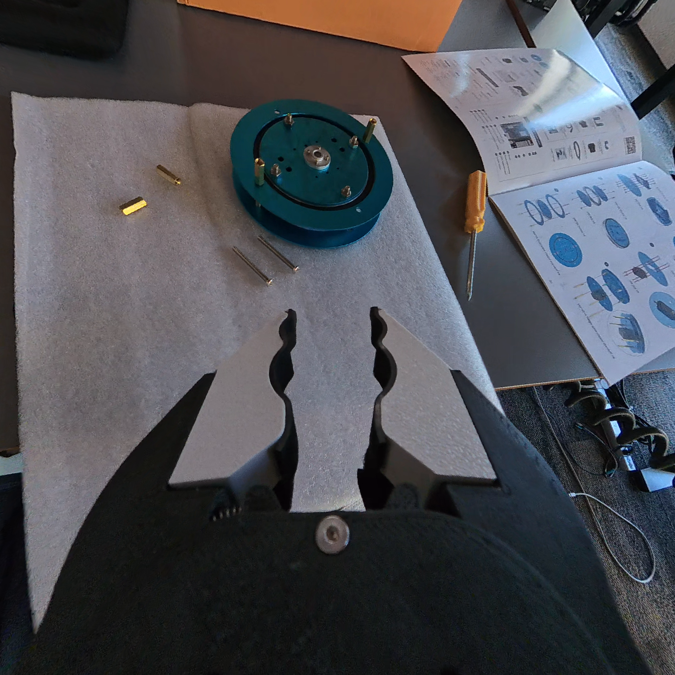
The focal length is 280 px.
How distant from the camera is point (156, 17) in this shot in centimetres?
25.0

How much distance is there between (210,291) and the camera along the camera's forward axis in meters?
0.184

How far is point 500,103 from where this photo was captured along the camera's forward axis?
12.56 inches

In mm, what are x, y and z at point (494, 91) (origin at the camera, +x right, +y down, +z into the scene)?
(182, -285, 328)

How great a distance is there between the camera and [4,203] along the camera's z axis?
0.171 m

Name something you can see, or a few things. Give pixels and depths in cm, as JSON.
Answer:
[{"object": "dark table", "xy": [182, 55], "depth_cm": 24.5}]

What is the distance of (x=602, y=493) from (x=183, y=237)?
1.496 metres

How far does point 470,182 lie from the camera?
27.7 cm

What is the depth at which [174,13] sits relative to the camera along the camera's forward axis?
258 mm

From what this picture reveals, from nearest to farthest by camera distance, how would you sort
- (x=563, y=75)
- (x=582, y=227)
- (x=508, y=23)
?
(x=582, y=227) < (x=563, y=75) < (x=508, y=23)

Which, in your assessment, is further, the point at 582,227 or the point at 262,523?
the point at 582,227

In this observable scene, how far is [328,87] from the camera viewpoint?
0.280 metres

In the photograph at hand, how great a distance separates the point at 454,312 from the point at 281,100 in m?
0.213

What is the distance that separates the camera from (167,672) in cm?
3.7

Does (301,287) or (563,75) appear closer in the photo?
(301,287)

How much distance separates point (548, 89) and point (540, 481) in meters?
0.496

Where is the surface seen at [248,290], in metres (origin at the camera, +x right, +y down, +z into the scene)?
(-0.060, -0.032, 0.191)

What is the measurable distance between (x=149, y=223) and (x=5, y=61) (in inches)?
6.47
